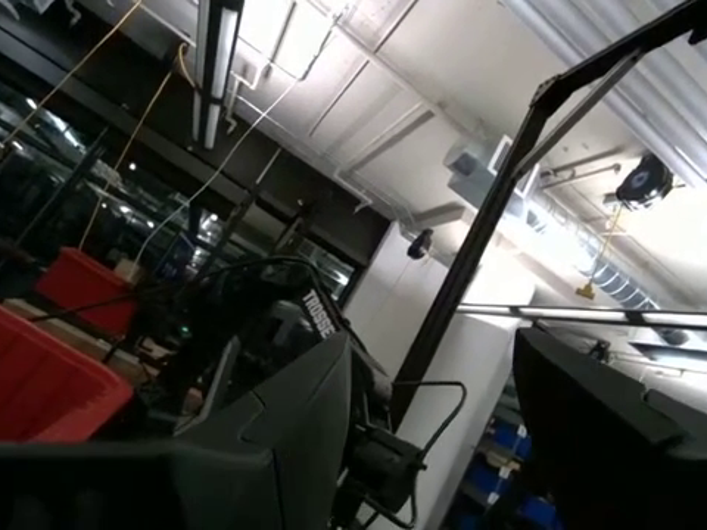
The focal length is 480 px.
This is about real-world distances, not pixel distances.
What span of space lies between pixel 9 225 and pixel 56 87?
4.538 ft

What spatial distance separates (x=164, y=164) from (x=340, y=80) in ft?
7.175

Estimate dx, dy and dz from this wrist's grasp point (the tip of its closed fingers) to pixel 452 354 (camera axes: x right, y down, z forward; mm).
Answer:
(978, 870, 4580)

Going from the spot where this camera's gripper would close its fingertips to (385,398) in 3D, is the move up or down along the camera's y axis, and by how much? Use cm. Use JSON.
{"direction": "down", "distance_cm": 13.6}

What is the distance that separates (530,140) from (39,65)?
522.5cm

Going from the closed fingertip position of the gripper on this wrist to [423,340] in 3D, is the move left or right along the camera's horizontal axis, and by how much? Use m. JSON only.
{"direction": "right", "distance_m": 0.111}

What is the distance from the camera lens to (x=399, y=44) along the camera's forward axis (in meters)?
3.069

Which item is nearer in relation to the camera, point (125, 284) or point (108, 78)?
point (125, 284)

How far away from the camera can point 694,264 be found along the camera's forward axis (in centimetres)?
316.9

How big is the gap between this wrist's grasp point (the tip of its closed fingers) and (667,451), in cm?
5.8

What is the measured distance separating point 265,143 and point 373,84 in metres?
2.024

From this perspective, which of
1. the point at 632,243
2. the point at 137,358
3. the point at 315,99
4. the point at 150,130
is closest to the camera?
the point at 137,358

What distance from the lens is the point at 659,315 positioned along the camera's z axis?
2895 millimetres

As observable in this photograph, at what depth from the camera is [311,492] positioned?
7.2cm

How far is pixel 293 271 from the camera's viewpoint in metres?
0.708

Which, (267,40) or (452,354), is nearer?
(267,40)

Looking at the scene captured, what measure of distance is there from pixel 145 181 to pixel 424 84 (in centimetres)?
301.5

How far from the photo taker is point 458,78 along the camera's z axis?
9.916 feet

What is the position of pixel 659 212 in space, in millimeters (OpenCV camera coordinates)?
(1990, -341, 2933)

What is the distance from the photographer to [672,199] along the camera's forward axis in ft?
9.018

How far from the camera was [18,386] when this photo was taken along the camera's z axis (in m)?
0.498

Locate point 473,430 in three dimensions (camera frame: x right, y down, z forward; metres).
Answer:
(1.153, 1.588, 4.461)

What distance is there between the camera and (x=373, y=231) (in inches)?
218.07

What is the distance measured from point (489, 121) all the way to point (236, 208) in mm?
2866

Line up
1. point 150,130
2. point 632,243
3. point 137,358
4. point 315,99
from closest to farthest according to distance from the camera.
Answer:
point 137,358 < point 632,243 < point 315,99 < point 150,130

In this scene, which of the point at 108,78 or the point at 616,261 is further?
the point at 108,78

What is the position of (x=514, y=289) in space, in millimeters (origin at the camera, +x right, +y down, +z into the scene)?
(1510, 228, 4343)
